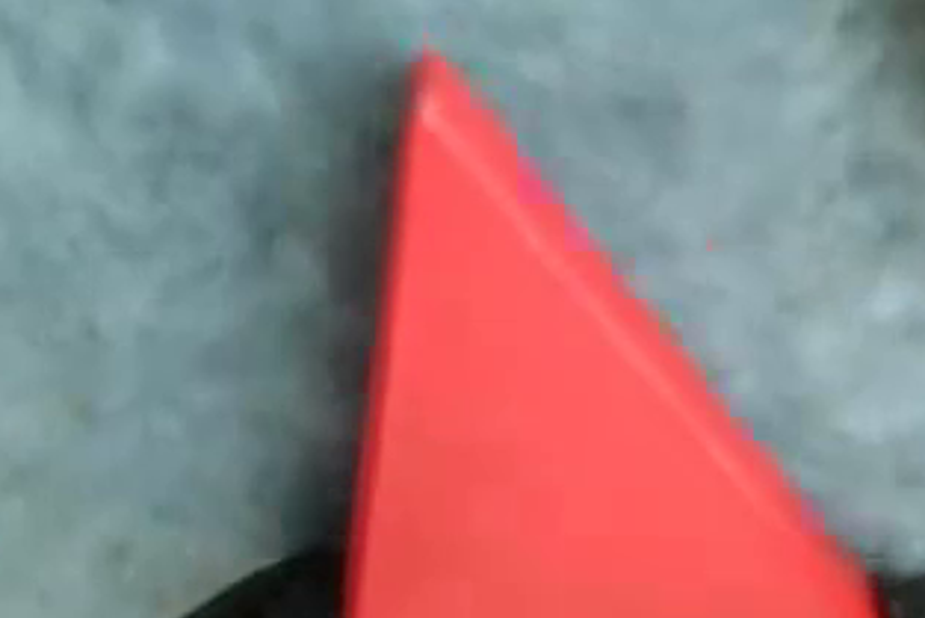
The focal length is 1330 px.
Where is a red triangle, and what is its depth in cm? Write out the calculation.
Location: (595, 598)
Edge pixels: (355, 502), (854, 566)
Apparent size = √((854 - 355)² + (566 - 502)²) = 503 px
True size ≈ 4.0 cm
Distance = focal length · true size / apparent size = 1330 · 4.0 / 503 = 10.6 cm
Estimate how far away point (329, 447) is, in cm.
10.8
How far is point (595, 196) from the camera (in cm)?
9.2
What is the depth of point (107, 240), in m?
0.096
